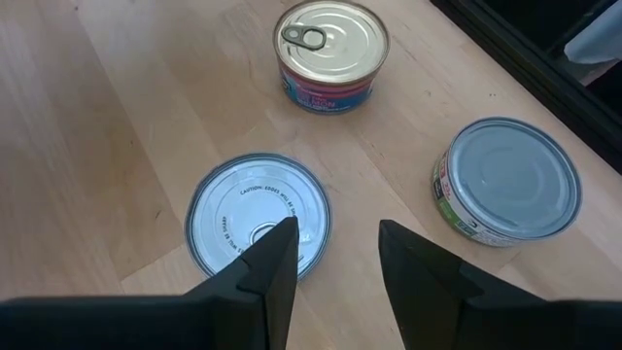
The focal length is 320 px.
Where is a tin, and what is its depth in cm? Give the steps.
Location: (255, 216)
Opposite edges: (188, 211), (331, 219)
Size in the image = √((331 − 188)² + (219 − 211)²) = 143 px
Actual size ≈ 8.4 cm
Depth = focal length × actual size ÷ size in the image = 320 × 8.4 ÷ 143 = 18.8 cm
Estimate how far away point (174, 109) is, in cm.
24.8
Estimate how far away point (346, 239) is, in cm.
21.1
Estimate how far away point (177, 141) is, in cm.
23.6
